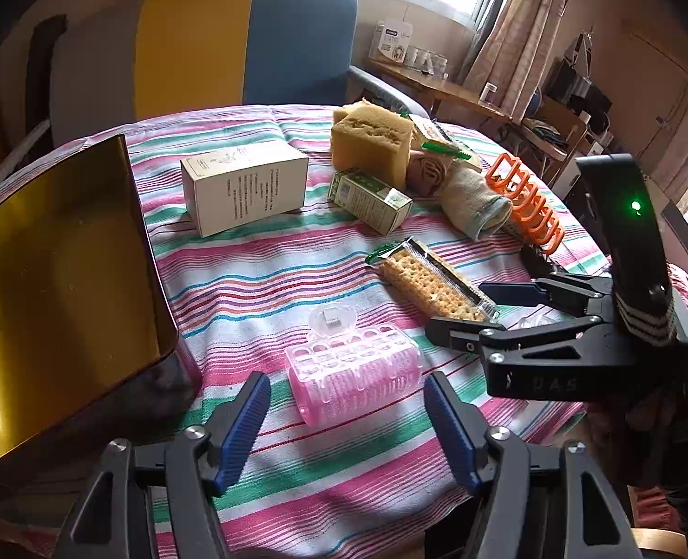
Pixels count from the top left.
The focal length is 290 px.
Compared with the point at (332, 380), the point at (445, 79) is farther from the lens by 103 cm.
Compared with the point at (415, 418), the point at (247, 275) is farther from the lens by 4 cm.
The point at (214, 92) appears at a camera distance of 71 cm.
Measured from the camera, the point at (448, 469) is 13 cm away.
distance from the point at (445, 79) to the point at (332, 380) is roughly 159 cm
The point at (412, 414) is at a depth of 15 cm.
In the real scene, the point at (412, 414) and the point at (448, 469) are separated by 4 cm, point to point.
